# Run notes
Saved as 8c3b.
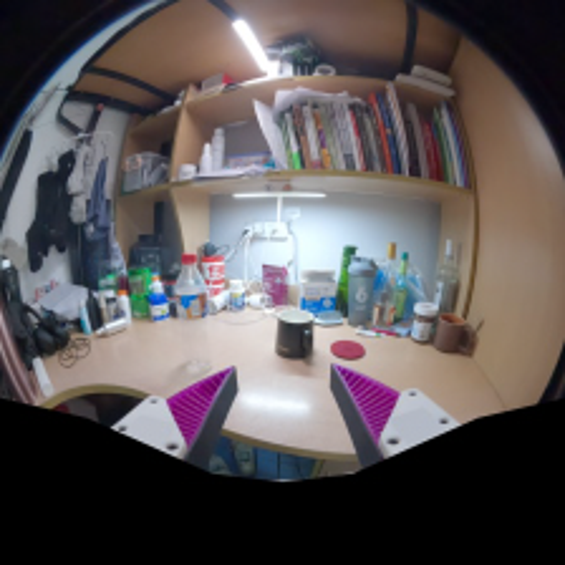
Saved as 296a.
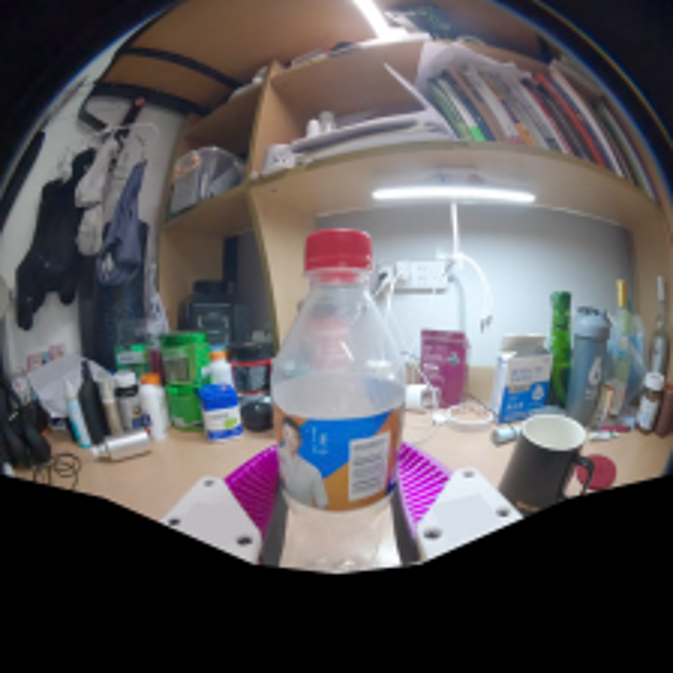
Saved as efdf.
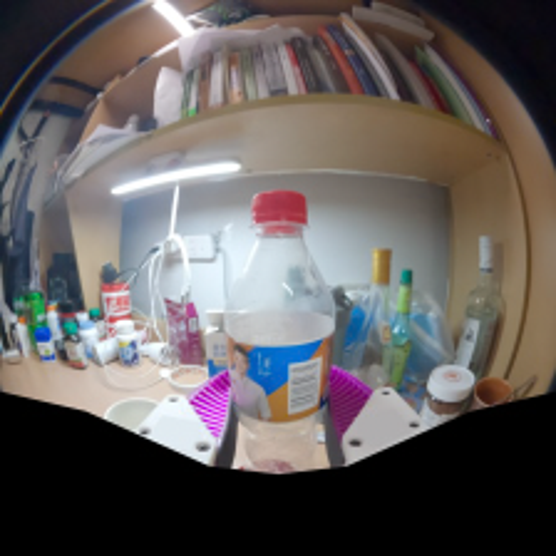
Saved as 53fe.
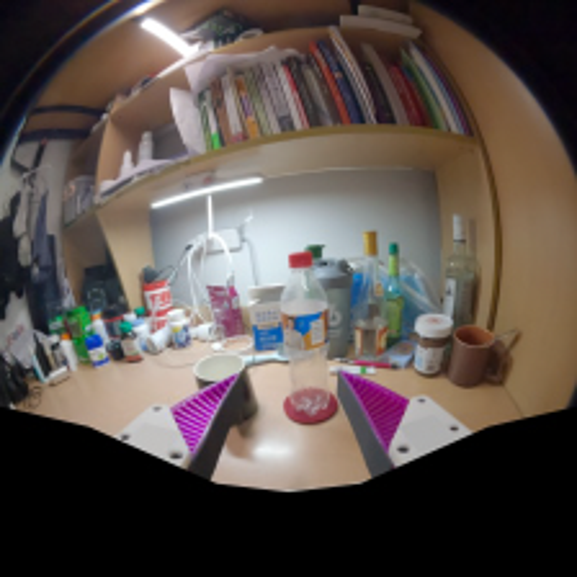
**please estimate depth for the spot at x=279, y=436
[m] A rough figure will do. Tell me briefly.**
Around 0.29 meters.

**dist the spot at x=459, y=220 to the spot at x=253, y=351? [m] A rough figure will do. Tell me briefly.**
I get 0.59 meters.

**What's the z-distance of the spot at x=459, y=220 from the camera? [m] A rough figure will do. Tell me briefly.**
0.36 meters from the camera.

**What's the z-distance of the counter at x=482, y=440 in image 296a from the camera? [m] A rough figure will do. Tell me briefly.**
Maybe 0.36 meters.

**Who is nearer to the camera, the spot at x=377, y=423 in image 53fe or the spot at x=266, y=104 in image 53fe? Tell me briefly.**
The spot at x=377, y=423 in image 53fe is closer to the camera.

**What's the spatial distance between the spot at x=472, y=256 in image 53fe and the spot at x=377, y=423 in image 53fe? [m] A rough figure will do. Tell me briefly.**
roughly 0.50 meters

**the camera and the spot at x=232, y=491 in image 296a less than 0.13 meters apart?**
Yes.

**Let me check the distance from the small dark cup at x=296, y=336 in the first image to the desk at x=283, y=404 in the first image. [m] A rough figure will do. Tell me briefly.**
Estimated: 0.18 meters.

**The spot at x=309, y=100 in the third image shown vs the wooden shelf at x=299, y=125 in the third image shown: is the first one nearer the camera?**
Yes.

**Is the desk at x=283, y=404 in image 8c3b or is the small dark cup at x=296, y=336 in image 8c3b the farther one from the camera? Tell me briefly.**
The small dark cup, by depth.

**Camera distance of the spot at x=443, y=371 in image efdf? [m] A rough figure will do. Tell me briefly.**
Looks like 0.24 meters.

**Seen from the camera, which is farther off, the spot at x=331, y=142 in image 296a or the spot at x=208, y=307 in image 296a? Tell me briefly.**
The spot at x=208, y=307 in image 296a is further away.

